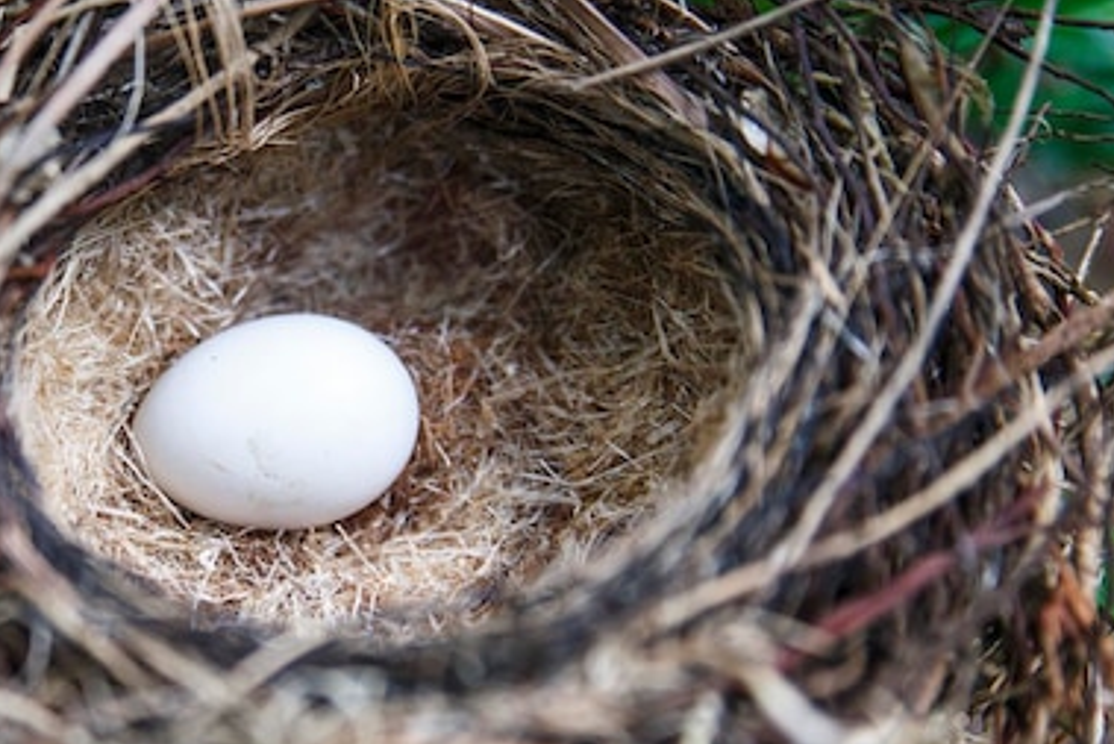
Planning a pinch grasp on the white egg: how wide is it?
2.1 cm
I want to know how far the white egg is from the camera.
22.9 cm
